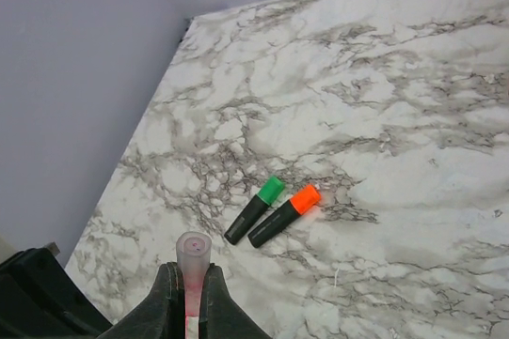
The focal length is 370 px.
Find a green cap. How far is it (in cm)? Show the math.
Pixel: (274, 187)
Endpoints: (263, 200), (279, 180)
Size in pixels = sqrt((279 - 263)**2 + (200 - 180)**2) = 26 px
Real size ~ 3.3 cm
Depth = focal length * real size / size in pixels = 370 * 3.3 / 26 = 47.0 cm
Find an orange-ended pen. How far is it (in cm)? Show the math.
Pixel: (296, 206)
Endpoints: (250, 242), (316, 190)
Size in pixels = sqrt((316 - 250)**2 + (242 - 190)**2) = 84 px
Real size ~ 10.5 cm
Depth = focal length * real size / size in pixels = 370 * 10.5 / 84 = 46.2 cm
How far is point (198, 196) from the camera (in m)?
0.590
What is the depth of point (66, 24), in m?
0.689
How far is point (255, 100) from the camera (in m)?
0.587
